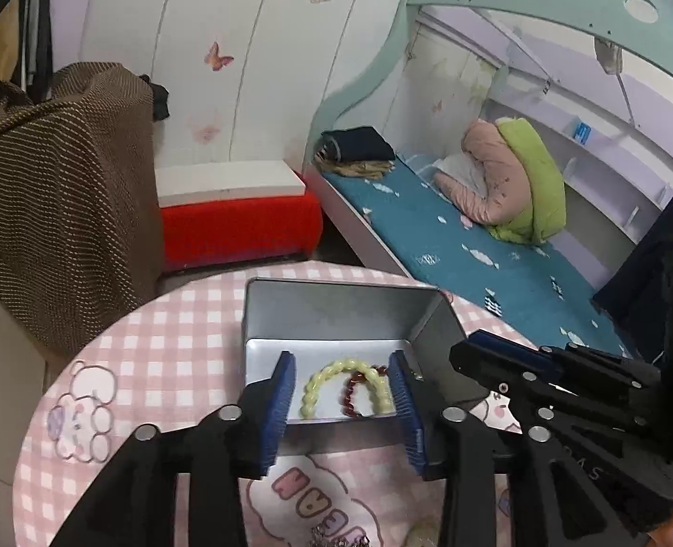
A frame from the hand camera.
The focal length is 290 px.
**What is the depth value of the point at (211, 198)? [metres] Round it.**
~1.03 metres

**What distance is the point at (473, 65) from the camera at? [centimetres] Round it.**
~134 centimetres

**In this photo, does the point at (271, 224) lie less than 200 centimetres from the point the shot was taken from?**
yes

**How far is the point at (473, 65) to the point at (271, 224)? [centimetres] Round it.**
~157 centimetres

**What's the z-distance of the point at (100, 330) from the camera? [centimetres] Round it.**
~52 centimetres

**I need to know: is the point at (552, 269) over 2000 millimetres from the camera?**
no

